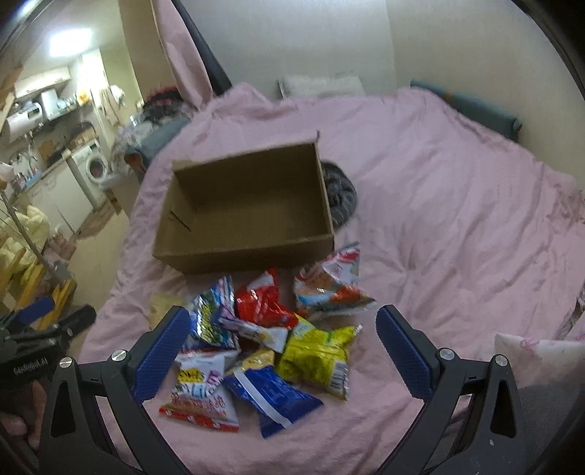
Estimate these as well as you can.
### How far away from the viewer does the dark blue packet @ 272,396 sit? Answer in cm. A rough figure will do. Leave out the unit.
19

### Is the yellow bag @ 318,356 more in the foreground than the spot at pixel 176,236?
Yes

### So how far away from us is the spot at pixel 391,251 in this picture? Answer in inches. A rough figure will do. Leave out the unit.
14

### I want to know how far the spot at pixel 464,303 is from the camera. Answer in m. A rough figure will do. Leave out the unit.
0.24

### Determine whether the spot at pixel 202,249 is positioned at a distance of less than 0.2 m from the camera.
No

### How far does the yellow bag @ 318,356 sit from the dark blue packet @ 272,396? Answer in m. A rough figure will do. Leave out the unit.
0.06

